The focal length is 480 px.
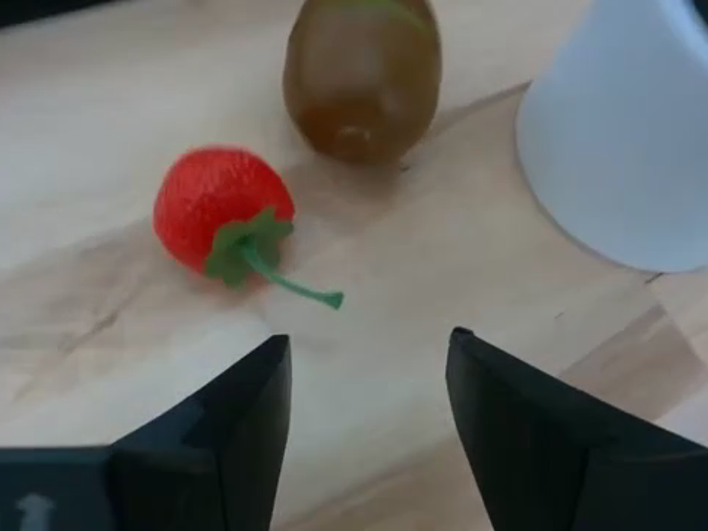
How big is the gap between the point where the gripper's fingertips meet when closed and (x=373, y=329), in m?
0.04

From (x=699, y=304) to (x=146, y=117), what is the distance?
0.21 m

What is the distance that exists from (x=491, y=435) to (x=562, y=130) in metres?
0.12

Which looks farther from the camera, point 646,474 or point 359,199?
point 359,199

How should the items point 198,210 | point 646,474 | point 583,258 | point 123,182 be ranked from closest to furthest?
point 646,474 < point 198,210 < point 123,182 < point 583,258

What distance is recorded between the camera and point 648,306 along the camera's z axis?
17.5 centimetres

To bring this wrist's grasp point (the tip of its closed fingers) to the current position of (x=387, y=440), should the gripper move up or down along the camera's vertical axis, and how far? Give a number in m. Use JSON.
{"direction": "down", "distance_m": 0.031}

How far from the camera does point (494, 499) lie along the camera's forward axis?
8.4 cm

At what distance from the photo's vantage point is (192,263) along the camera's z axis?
129 millimetres

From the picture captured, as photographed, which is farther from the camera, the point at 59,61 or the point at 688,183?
the point at 59,61

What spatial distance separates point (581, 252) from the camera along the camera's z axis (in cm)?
17.8

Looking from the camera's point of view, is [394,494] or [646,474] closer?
[646,474]

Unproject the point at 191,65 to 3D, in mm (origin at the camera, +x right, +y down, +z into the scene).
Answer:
(-62, -76, 177)

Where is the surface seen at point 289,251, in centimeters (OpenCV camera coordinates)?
(-2.1, -0.5, 15.7)

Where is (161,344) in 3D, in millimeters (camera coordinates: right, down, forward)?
(-57, 23, 138)

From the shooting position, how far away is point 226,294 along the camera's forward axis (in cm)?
14.8

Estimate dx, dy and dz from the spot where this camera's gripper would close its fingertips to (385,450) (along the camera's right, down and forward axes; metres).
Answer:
(0.006, 0.034, 0.030)

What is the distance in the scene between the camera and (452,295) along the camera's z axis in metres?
0.16

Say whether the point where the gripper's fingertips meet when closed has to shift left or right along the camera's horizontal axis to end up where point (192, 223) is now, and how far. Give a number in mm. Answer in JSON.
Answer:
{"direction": "left", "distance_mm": 45}

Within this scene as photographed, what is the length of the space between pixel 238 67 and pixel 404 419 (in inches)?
5.55

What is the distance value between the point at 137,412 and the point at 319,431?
5.2cm

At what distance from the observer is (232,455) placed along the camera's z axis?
0.06 m

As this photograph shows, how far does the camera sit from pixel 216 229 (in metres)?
0.12

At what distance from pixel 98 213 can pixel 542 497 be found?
0.474 feet

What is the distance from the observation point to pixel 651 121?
136 mm

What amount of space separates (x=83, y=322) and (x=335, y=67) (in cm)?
10.6

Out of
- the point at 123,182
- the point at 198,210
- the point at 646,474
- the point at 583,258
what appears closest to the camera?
the point at 646,474
